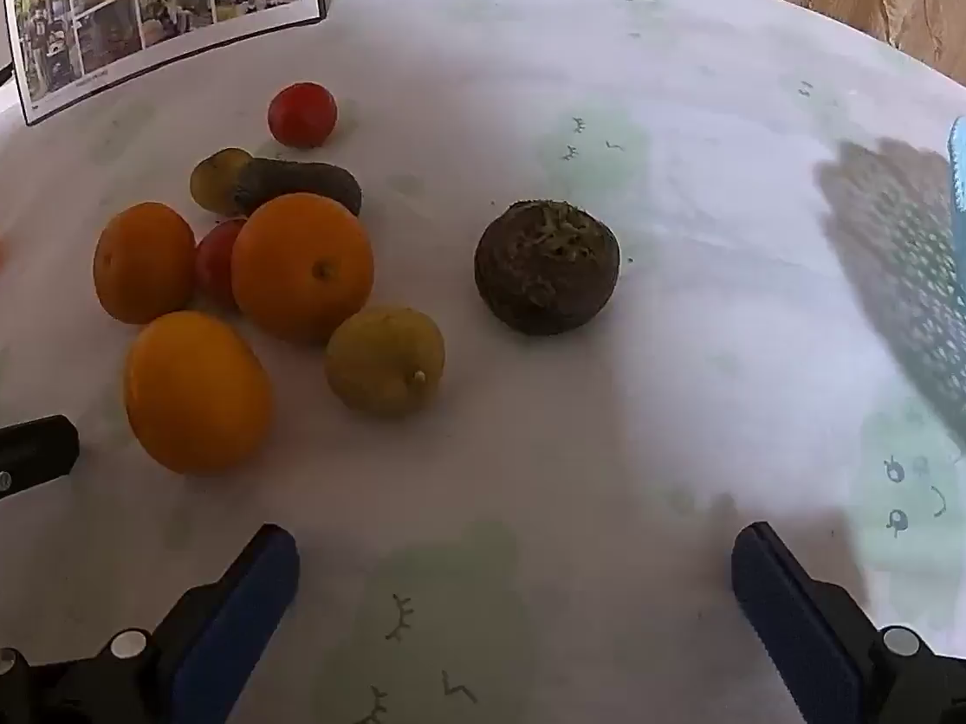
nearer the camera? the dark round fruit at [547, 261] or the red tomato at [301, 117]
A. the dark round fruit
B. the red tomato
A

How far is the dark round fruit at [547, 261] from the red tomato at [301, 117]?
A. 132 mm
B. 220 mm
C. 366 mm
A

is the dark round fruit at [547, 261] thinner than 60 mm across
A. No
B. Yes
B

